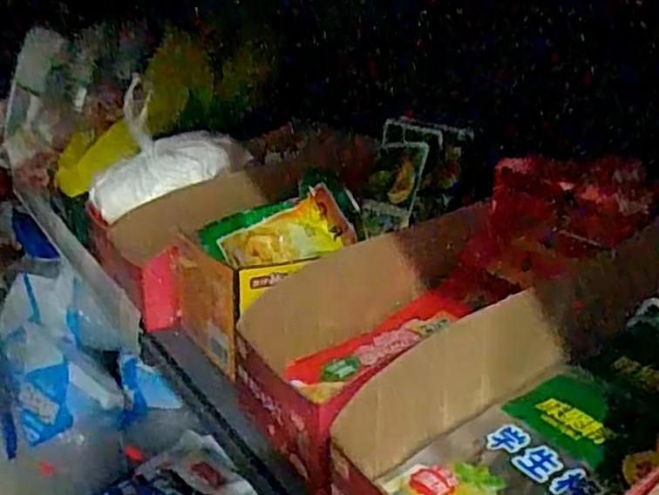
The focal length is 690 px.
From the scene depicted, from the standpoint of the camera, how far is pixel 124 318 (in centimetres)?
58.5

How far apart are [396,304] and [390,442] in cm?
14.6

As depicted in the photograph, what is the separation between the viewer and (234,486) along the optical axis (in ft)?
2.443

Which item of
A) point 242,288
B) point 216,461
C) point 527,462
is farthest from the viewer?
point 216,461

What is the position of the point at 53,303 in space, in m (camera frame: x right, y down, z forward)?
(-0.340, 0.069, 0.858)

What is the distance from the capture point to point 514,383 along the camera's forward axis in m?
0.383

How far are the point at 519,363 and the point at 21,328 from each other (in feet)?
2.437

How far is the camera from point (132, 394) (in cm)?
81.8

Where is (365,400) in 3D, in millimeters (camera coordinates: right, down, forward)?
(17, 73, 333)

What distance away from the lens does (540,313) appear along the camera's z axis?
15.46 inches

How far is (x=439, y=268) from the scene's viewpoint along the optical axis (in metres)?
0.478

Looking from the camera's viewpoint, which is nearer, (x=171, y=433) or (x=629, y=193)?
(x=629, y=193)

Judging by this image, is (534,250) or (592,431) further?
(534,250)

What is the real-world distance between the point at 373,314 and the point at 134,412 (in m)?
0.453

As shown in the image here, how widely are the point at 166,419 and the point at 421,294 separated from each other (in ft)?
1.505

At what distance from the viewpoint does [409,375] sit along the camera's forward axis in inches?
13.69

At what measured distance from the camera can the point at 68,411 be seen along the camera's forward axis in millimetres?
756

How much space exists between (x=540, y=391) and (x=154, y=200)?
1.306ft

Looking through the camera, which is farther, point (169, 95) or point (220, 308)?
point (169, 95)

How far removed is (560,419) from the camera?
35.8 cm

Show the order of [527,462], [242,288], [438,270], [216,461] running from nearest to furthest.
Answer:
[527,462] < [242,288] < [438,270] < [216,461]

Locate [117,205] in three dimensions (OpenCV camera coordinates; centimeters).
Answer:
(-19.8, -3.9, 64.7)

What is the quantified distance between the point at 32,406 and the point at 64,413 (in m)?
0.055
